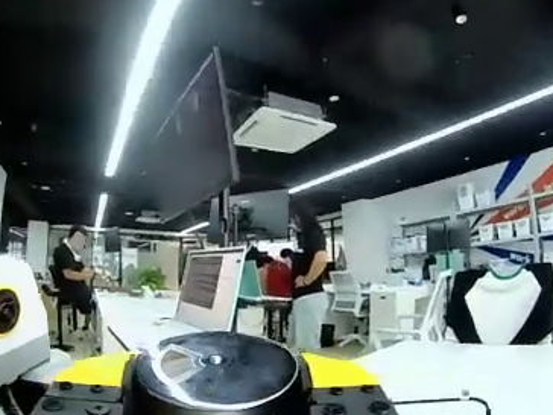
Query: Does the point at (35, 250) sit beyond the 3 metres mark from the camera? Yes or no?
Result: yes
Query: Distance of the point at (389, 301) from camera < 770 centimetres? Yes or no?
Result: yes
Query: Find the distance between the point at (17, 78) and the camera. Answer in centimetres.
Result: about 229.7 centimetres
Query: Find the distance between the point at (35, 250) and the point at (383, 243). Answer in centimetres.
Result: about 656.1 centimetres
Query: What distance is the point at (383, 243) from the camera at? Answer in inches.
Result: about 232.3 inches
